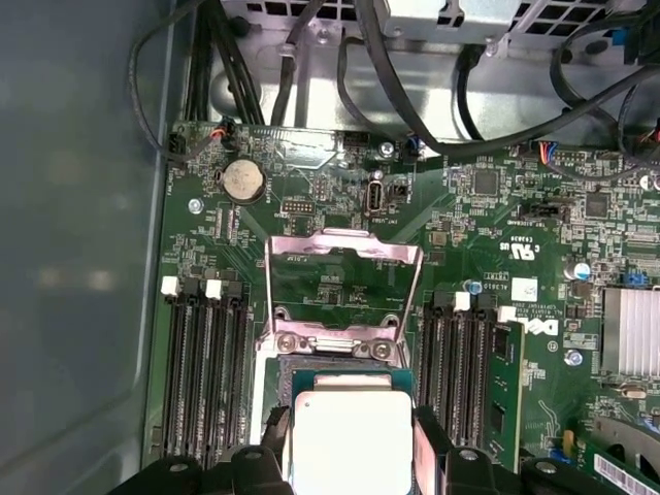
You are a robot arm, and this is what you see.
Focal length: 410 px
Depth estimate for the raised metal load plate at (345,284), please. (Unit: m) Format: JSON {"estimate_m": 0.21}
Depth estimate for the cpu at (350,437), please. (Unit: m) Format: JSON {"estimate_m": 0.15}
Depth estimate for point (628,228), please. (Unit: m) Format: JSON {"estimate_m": 0.21}
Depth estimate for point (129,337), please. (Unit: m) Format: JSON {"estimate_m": 0.18}
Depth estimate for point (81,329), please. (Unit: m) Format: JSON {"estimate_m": 0.15}
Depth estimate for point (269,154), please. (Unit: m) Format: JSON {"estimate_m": 0.21}
